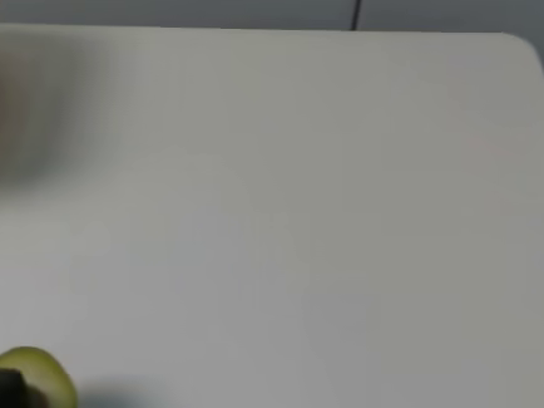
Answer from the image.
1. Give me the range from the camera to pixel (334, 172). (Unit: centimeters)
About 58.0 cm.
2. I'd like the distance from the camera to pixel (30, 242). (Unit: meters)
0.522 m from the camera.
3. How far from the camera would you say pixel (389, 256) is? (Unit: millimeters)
Roughly 530 mm.
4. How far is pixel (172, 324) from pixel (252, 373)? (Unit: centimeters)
Just about 6.1 cm.
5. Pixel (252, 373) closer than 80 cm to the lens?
yes
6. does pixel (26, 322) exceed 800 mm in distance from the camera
no
